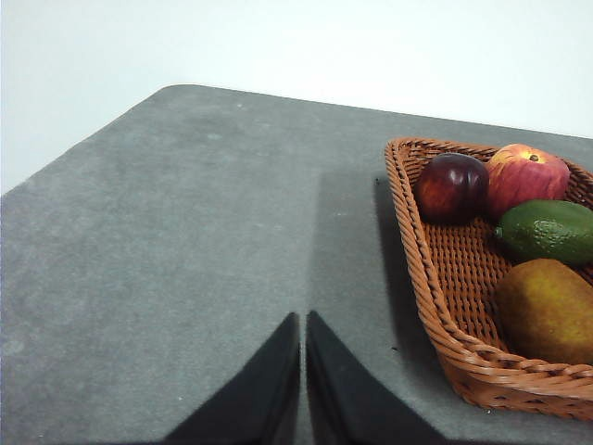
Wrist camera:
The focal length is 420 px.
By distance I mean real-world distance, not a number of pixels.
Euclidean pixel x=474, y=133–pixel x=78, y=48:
64.8 cm.
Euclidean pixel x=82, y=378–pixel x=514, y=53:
70.6 cm.
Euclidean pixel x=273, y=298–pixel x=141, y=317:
8.7 cm.
